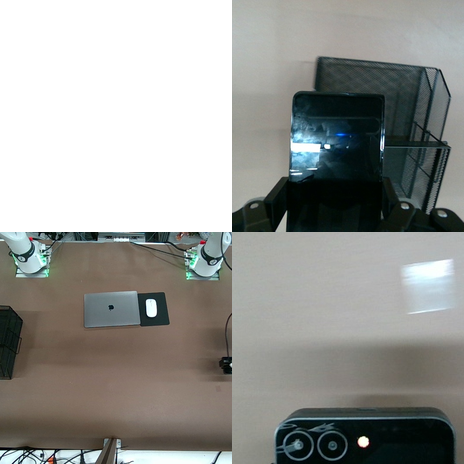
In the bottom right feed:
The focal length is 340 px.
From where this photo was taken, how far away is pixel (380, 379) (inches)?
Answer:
8.5
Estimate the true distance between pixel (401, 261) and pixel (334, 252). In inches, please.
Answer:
1.7
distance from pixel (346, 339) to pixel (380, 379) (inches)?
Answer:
1.3
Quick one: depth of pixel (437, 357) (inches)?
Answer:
8.1
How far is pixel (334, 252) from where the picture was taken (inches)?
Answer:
8.4
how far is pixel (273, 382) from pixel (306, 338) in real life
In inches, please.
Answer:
1.5
